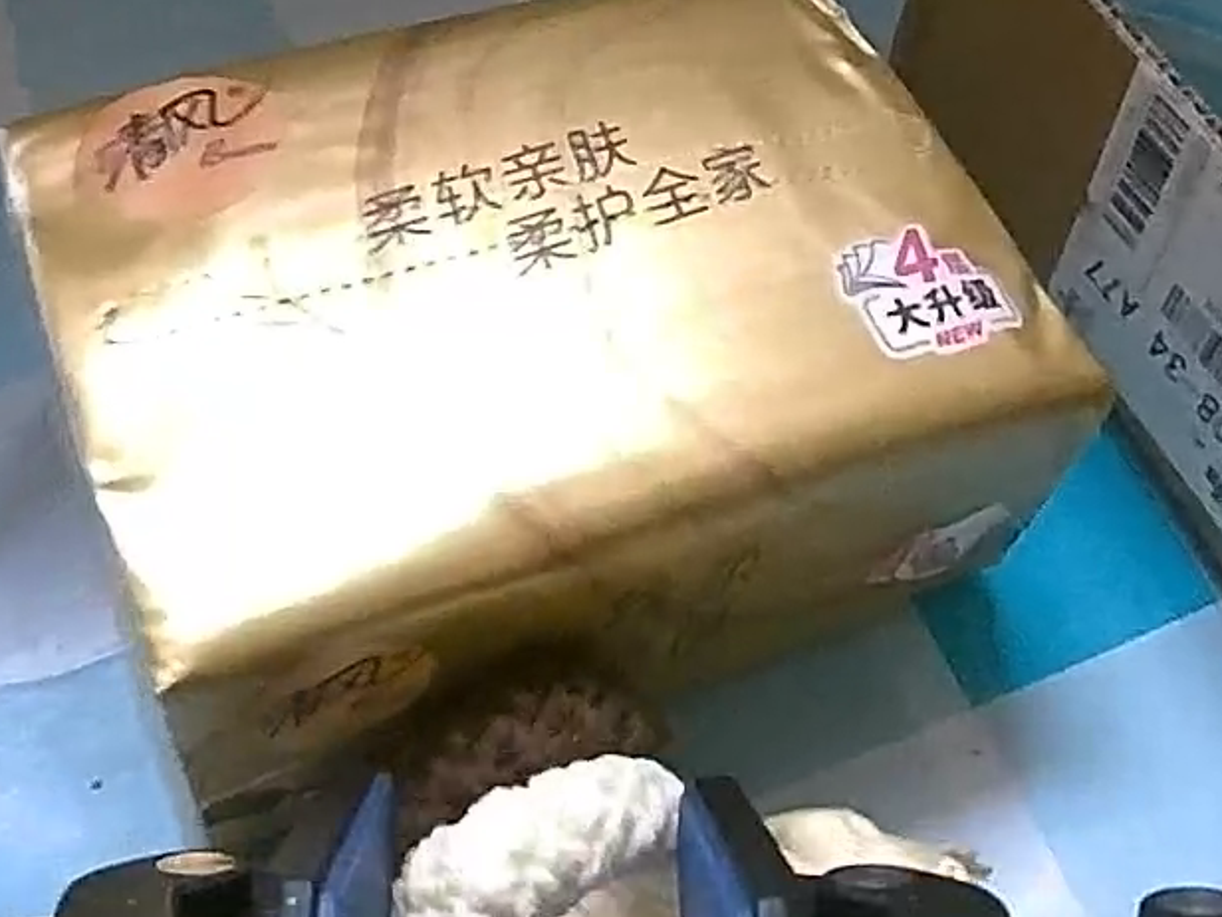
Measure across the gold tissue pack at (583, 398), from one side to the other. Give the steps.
True size ~ 10.4 cm
Edge pixels: (461, 16), (677, 691)
Size in pixels = sqrt((677 - 461)**2 + (691 - 16)**2) = 709 px
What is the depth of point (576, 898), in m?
0.139
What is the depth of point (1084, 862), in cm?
21.4
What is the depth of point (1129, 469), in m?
0.256
